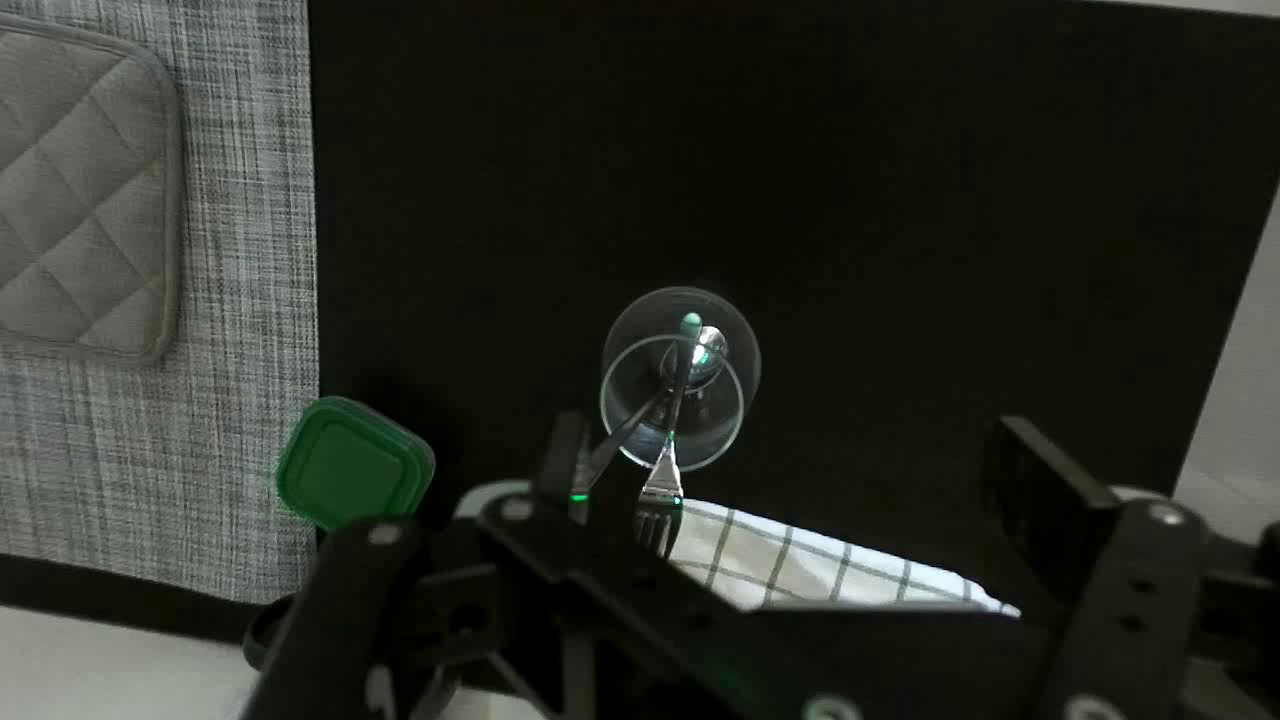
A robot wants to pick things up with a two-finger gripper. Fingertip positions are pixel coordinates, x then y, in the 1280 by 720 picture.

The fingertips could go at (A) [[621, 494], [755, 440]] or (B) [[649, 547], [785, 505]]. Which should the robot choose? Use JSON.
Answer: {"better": "A", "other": "misses"}

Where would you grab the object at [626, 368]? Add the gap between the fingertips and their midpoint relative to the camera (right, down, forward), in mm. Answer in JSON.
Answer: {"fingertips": [[616, 490], [755, 424]], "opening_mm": 90, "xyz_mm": [22, 54, 414]}

